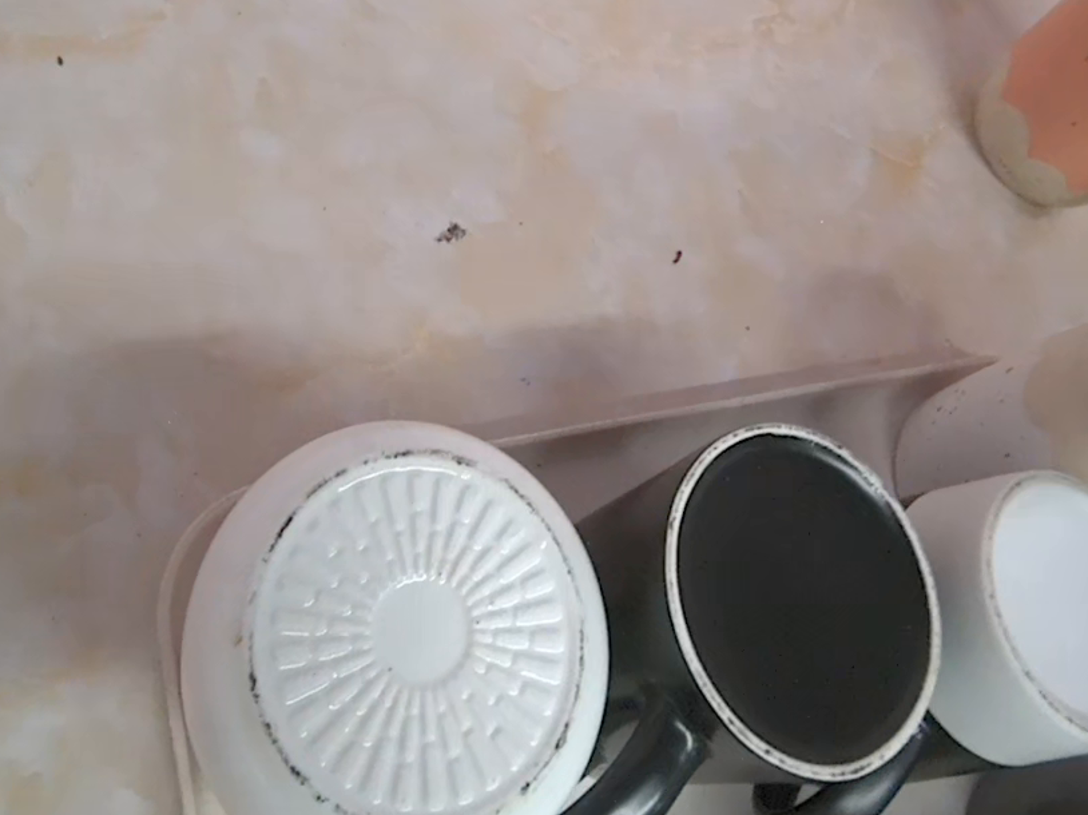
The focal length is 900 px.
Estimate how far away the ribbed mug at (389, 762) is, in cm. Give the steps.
Real size ≈ 8.0 cm
Edges: (218, 802), (601, 715)
Apparent size = √((601 - 218)² + (802 - 715)²) = 393 px
Distance = focal length · real size / apparent size = 900 · 8.0 / 393 = 18.3 cm
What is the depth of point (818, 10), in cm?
46.5
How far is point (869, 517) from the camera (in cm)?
23.2
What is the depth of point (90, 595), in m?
0.250
